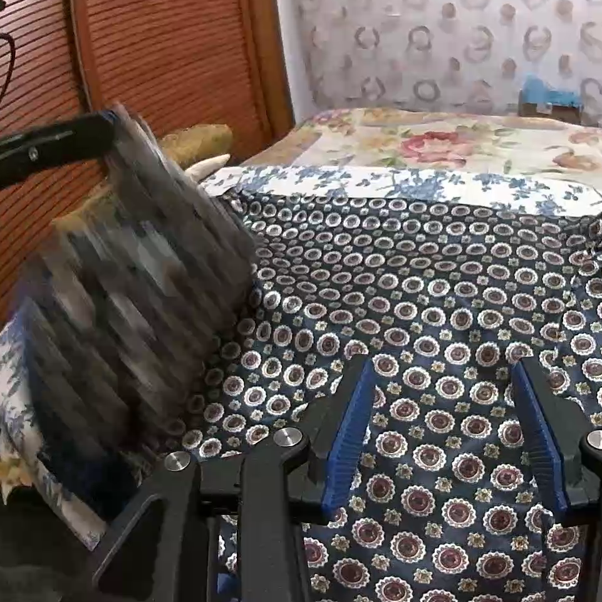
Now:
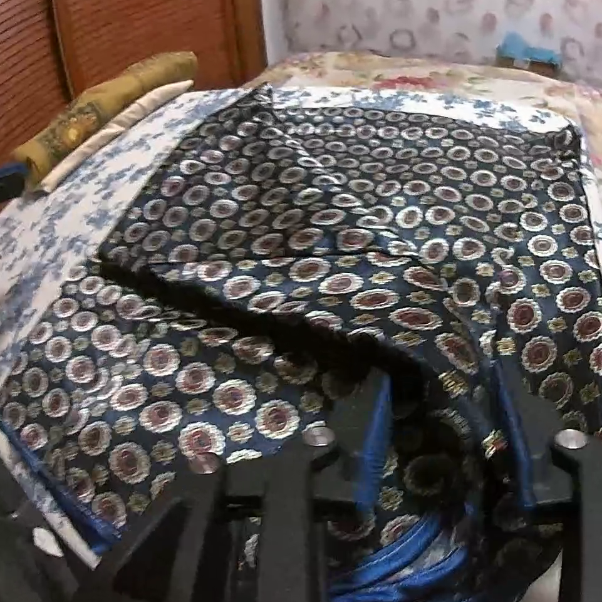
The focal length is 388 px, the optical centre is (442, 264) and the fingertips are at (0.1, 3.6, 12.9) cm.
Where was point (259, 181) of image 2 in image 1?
[308, 280]
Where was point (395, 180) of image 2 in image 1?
[444, 279]
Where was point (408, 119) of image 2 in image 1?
[450, 213]
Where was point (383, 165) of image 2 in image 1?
[430, 261]
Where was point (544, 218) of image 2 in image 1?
[583, 316]
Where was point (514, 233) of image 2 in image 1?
[557, 333]
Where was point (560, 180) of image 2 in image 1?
[596, 275]
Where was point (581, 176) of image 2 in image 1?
out of view
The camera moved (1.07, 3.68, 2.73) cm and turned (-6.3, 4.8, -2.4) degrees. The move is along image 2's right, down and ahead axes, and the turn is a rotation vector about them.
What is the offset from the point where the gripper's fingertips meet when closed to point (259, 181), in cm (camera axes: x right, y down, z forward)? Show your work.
Same point in image 1: (308, 280)
Lens distortion: too large to triangulate
Estimated depth ≈ 20.7 cm
Right of the camera ≈ -10.9 cm
Down from the camera ≈ -4.9 cm
From the fingertips = (right, down, depth) - fingertips = (-10.9, -4.9, 20.7) - (0.1, 3.6, 12.9) = (-11.0, -8.5, 7.8) cm
Between the fingers? no
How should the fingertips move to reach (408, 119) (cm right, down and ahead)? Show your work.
Same point in image 1: (450, 213)
Lens distortion: too large to triangulate
Estimated depth ≈ 31.3 cm
Right of the camera ≈ -3.0 cm
Down from the camera ≈ -12.4 cm
From the fingertips = (right, down, depth) - fingertips = (-3.0, -12.4, 31.3) - (0.1, 3.6, 12.9) = (-3.1, -16.0, 18.4) cm
Between the fingers? no
